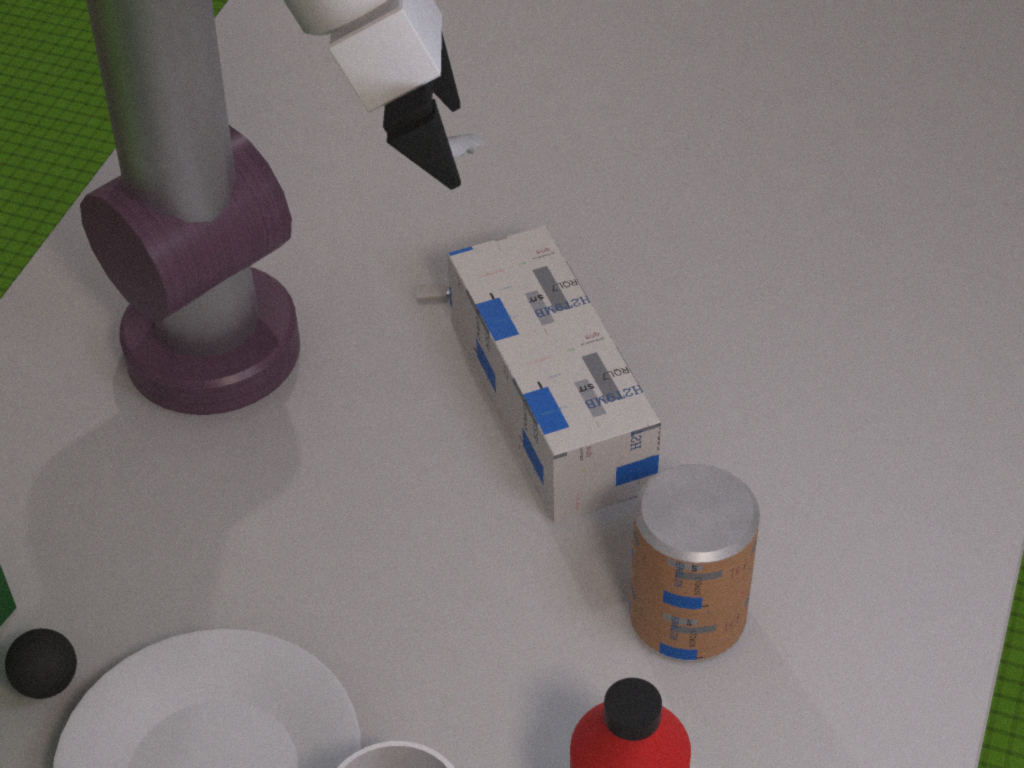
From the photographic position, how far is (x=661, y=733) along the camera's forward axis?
3.123 feet

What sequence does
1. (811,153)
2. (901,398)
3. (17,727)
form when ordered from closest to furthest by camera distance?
1. (17,727)
2. (901,398)
3. (811,153)

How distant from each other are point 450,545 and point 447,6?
589mm

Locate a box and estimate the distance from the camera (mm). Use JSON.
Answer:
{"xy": [553, 373], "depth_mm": 1204}

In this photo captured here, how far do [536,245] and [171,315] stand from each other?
258 mm

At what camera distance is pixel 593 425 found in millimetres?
1172

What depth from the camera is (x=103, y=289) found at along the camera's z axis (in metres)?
1.366

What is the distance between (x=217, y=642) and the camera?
1.126 metres

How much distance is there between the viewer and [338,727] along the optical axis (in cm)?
108.6

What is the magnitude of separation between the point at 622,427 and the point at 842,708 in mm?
222

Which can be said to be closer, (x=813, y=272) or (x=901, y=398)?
(x=901, y=398)

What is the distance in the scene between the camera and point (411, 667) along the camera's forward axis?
1.136m

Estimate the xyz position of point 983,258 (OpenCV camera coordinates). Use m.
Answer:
(0.354, -0.094, 1.370)

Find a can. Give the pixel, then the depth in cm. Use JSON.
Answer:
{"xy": [692, 561], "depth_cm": 105.5}

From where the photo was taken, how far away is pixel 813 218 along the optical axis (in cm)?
140.3

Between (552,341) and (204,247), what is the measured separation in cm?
23.8

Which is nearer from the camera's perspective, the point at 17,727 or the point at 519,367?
the point at 17,727

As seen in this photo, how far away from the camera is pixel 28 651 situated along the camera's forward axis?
1099 mm

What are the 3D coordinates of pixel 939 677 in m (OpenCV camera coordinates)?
(0.263, 0.181, 1.123)
